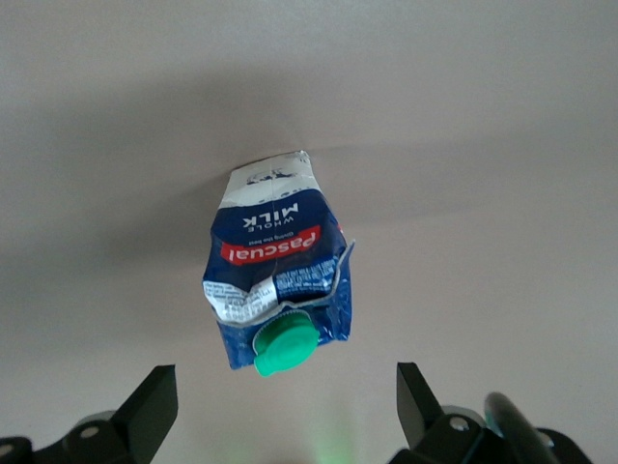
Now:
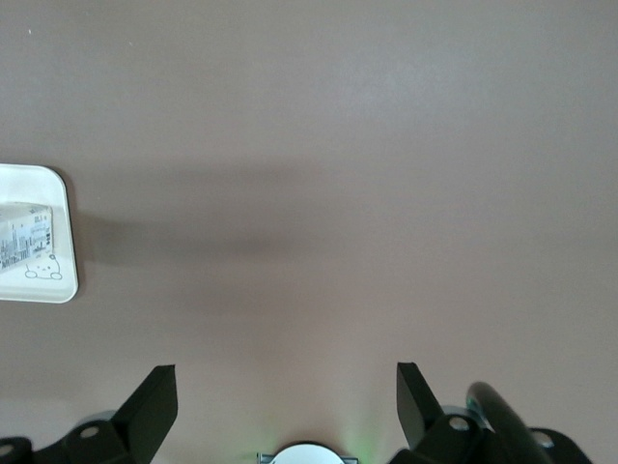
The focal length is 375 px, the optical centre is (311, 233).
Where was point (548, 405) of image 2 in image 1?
[542, 381]
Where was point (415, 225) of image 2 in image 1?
[347, 218]
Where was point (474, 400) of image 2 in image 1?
on the gripper
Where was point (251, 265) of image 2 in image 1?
[131, 315]
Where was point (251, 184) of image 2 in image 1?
[86, 209]
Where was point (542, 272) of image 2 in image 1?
[525, 241]
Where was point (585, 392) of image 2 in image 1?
[582, 359]
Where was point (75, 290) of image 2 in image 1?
out of view
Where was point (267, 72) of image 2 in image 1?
[38, 20]
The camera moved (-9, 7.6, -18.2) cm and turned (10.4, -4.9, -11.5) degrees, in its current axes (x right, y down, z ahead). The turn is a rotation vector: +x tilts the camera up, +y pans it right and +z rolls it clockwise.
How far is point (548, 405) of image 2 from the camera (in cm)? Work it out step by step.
Same point in image 1: (542, 381)
Lens distortion: small
Without the rotation = (542, 381) rotated by (-10.4, 4.9, 11.5) degrees = (570, 535)
Disparity in y = 535 - 405 = 130 px
Pixels from centre = 535 - 233 = 302 px
Depth = (focal length * move down - pixels from centre * move ahead) / disparity = (375 * 7.6 - 302 * (-18.2)) / 130 = (2850 - (-5496.4)) / 130 = 8346.4 / 130 = 64.2 cm
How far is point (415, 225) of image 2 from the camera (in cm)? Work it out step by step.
Same point in image 1: (347, 218)
Lens distortion: small
Without the rotation = (347, 218) rotated by (-10.4, 4.9, 11.5) degrees = (376, 297)
Disparity in y = 297 - 225 = 72 px
Pixels from centre = 297 - 233 = 64 px
Depth = (focal length * move down - pixels from centre * move ahead) / disparity = (375 * 7.6 - 64 * (-18.2)) / 72 = (2850 - (-1164.8)) / 72 = 4014.8 / 72 = 55.8 cm
